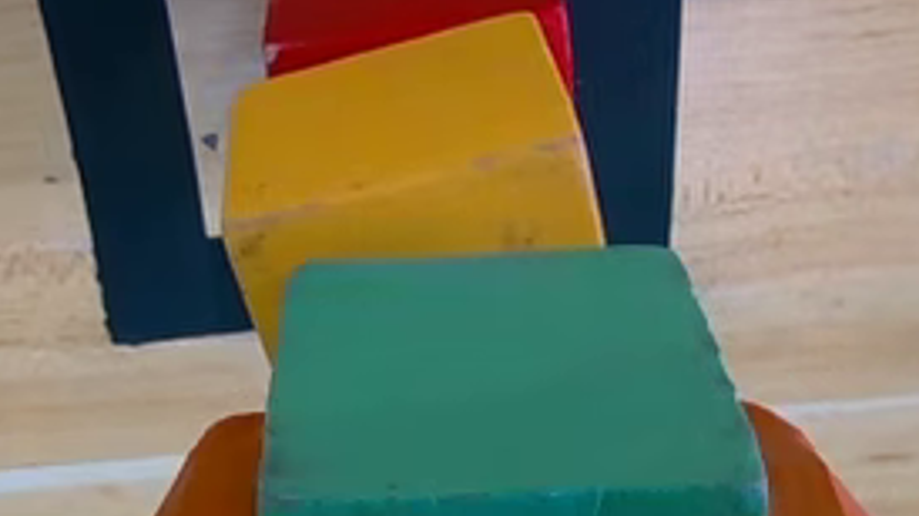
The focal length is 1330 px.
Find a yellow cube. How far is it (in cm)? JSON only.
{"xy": [430, 145], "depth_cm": 14.4}
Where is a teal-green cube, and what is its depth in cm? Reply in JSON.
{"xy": [514, 497], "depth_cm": 10.7}
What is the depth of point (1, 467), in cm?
25.7
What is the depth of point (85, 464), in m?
0.258
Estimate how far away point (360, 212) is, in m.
0.142
